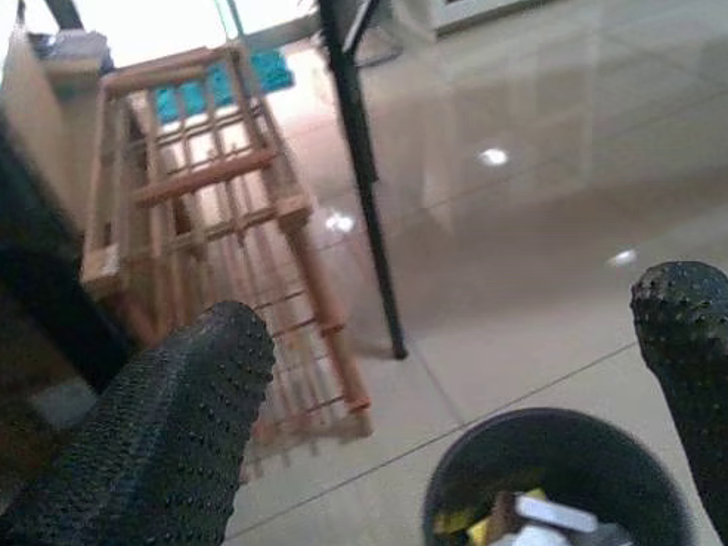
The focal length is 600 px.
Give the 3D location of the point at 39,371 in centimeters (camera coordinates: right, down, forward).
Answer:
(-45.8, 13.9, 87.9)

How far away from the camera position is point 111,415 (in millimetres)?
68

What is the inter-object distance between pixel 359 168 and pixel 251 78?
27.2cm

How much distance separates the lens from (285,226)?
25.90 inches

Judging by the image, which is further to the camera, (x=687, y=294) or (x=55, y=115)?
(x=55, y=115)

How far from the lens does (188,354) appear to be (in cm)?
7.7

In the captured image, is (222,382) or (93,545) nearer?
(93,545)

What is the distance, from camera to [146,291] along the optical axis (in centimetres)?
75.8

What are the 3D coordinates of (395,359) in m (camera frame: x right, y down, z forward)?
(0.056, 0.153, 1.061)

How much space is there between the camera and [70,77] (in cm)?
110.8

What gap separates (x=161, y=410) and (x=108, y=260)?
62.3 centimetres

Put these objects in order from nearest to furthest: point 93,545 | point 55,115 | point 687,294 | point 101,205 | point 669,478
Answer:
point 93,545 → point 687,294 → point 669,478 → point 101,205 → point 55,115

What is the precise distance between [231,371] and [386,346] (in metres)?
1.01

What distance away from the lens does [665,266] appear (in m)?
0.09

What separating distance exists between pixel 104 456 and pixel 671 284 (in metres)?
0.07

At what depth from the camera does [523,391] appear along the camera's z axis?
0.95 m

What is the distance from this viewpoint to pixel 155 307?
0.75 metres

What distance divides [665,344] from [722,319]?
1.2 centimetres

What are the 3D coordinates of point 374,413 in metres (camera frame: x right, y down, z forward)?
(0.018, 0.232, 0.986)

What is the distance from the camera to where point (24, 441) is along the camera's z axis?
96.6 cm

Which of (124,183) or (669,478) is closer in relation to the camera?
(669,478)

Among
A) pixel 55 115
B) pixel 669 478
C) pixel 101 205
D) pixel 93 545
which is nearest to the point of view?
pixel 93 545

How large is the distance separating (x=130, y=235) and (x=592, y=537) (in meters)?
0.62
